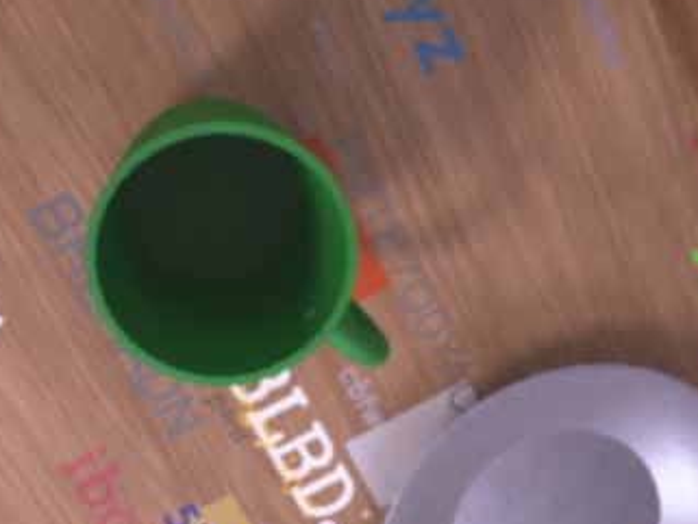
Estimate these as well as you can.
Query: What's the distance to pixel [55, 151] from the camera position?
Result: 32.8cm
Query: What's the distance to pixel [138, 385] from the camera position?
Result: 35.7cm
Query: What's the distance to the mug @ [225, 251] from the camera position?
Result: 34.6cm
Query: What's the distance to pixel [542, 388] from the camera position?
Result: 36.9cm
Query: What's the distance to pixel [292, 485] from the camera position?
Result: 38.3cm
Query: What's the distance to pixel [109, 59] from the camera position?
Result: 32.3cm
